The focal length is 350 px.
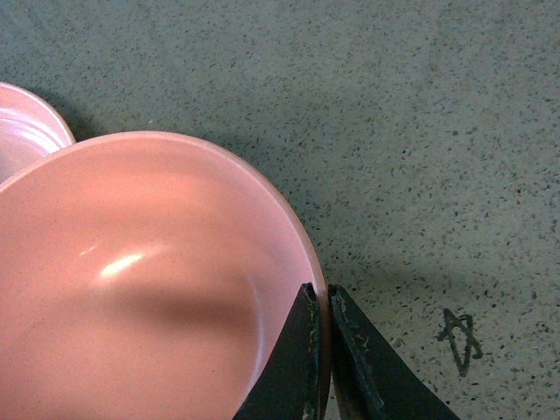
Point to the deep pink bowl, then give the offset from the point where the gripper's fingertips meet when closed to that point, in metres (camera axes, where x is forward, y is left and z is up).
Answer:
(157,263), offset (0.052, 0.062, 0.001)

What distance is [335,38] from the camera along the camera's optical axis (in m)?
0.236

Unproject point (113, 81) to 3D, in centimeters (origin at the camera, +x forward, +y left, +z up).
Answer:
(24.4, 11.8, 9.4)

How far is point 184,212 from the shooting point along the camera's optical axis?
0.145 metres

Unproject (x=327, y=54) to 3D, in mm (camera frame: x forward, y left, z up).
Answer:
(232, -32, 107)

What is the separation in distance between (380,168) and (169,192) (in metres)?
0.119

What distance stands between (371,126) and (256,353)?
144 millimetres

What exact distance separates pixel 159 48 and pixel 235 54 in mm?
58

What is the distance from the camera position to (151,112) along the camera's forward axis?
0.231 metres

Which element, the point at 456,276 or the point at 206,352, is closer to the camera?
the point at 206,352

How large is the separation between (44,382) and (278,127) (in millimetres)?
171

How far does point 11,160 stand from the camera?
0.218 meters

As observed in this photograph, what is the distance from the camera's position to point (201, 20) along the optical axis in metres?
0.257

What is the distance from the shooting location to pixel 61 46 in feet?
0.867

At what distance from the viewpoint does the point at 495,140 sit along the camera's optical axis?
0.647ft

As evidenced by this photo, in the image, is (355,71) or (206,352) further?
(355,71)

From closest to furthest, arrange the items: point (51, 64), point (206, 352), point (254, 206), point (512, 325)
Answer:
point (254, 206)
point (206, 352)
point (512, 325)
point (51, 64)

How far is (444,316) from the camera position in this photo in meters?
0.168
